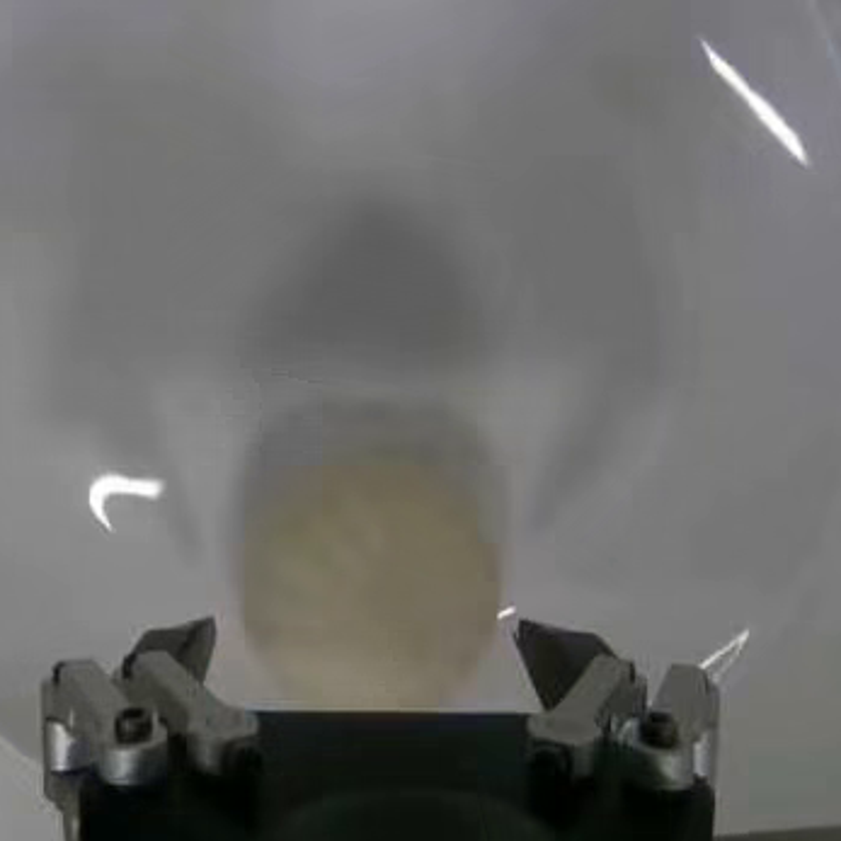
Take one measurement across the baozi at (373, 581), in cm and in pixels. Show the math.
Actual size ≈ 8.6 cm
Edges: (243, 581), (498, 581)
Size in the image = 498 - 243 = 255 px
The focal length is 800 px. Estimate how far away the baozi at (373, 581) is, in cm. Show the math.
Depth = focal length * actual size / size in the image = 800 * 8.6 / 255 = 27.0 cm
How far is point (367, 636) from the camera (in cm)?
26.7
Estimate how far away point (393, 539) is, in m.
0.263
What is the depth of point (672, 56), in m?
0.239
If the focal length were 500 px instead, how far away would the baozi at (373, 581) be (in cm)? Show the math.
Depth = focal length * actual size / size in the image = 500 * 8.6 / 255 = 16.9 cm
